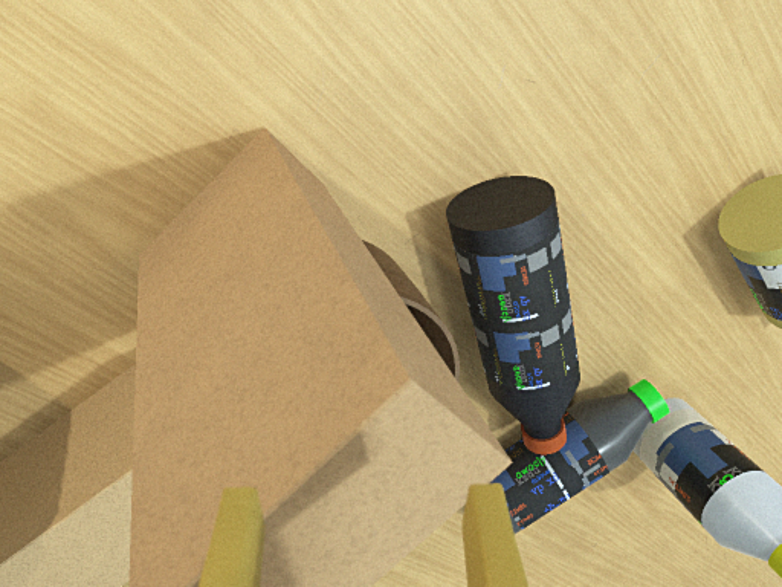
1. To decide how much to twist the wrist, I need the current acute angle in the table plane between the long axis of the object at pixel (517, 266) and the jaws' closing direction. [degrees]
73
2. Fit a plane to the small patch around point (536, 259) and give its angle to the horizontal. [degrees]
6
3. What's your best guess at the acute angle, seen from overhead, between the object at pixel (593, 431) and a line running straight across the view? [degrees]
28
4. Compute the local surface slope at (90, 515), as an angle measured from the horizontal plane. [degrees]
0
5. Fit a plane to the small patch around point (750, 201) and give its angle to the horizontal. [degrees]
90
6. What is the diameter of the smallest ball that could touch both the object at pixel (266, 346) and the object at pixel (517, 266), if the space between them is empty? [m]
0.06
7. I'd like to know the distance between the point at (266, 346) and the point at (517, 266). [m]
0.19
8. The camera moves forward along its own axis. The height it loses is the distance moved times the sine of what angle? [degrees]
56
